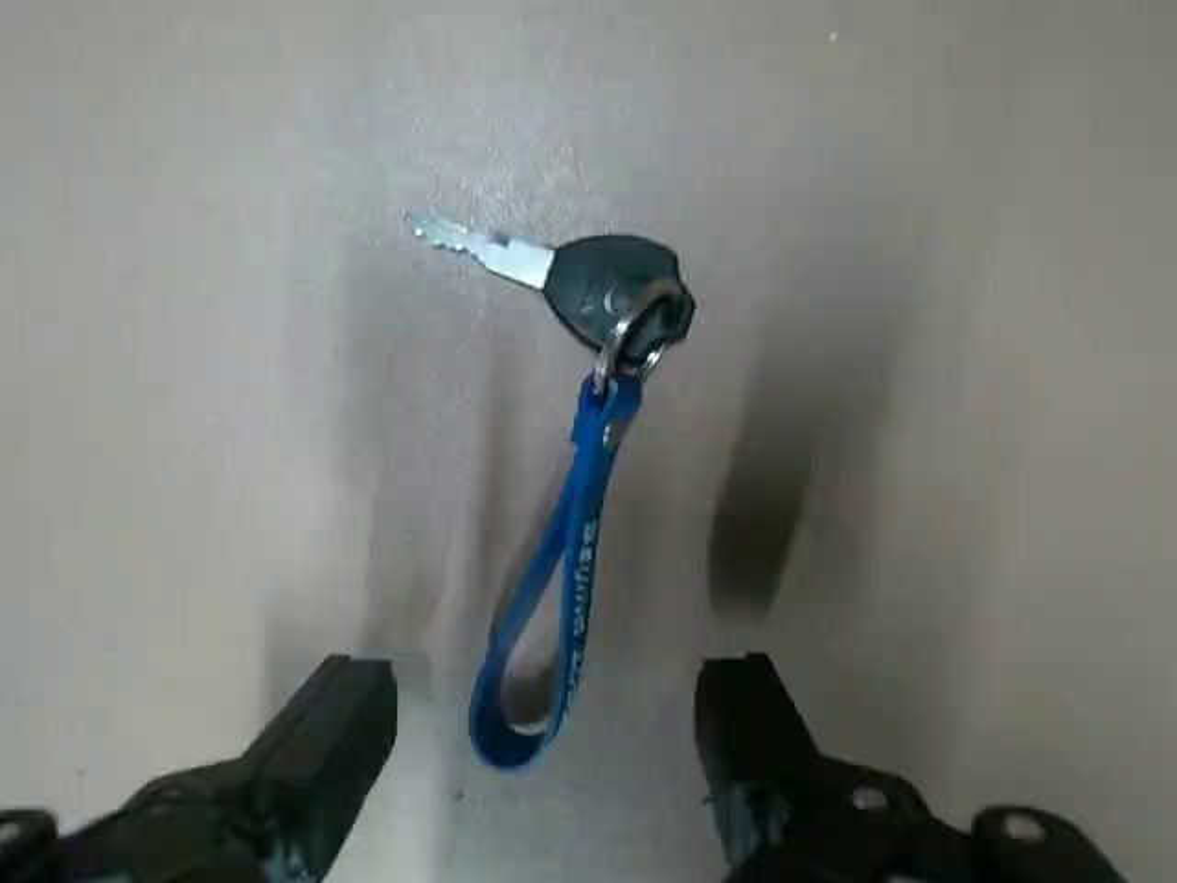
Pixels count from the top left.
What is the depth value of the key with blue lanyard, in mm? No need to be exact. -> About 155 mm
